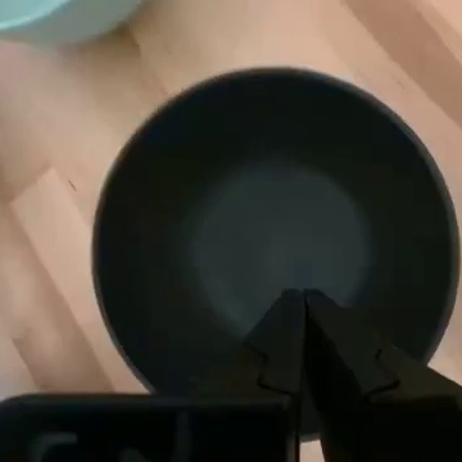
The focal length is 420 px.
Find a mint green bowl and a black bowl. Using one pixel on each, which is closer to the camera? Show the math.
Mint green bowl: at (35, 21), depth ≈ 19.1 cm
Black bowl: at (275, 193), depth ≈ 22.5 cm
Compare the depths: 19.1 < 22.5
Closer to the camera: mint green bowl
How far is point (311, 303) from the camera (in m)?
0.10
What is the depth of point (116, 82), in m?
0.26
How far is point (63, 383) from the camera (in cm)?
26.3
